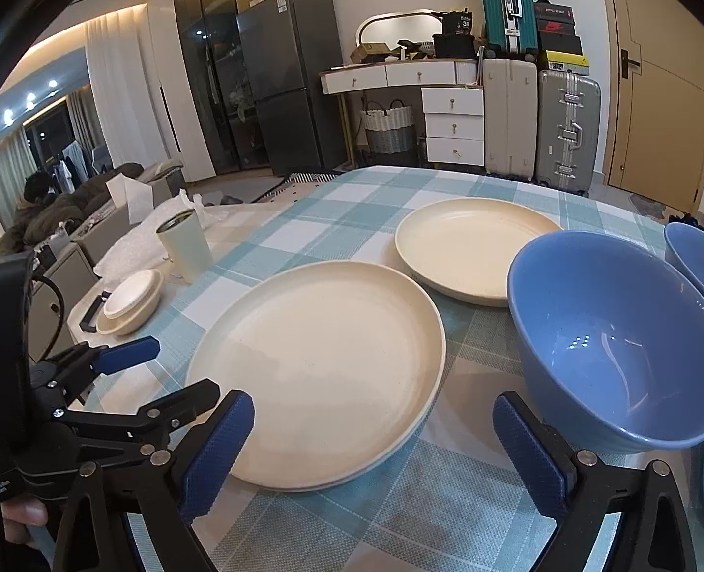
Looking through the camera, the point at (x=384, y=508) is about 151 mm away.
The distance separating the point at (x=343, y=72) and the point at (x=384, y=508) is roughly 2209 mm.
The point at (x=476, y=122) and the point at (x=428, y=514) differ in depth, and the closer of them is the point at (x=428, y=514).
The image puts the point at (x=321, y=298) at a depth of 294 mm.
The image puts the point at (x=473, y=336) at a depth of 247 mm.
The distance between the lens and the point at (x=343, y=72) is 1671 mm.
